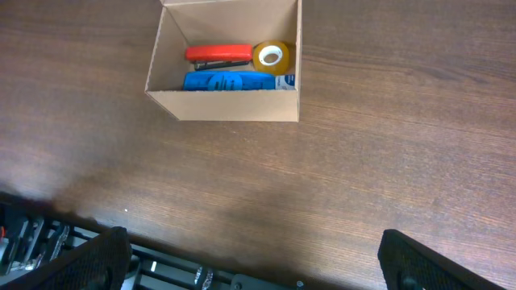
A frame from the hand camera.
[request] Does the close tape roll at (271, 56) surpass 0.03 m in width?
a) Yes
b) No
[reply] a
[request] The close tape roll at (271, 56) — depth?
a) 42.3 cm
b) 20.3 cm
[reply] a
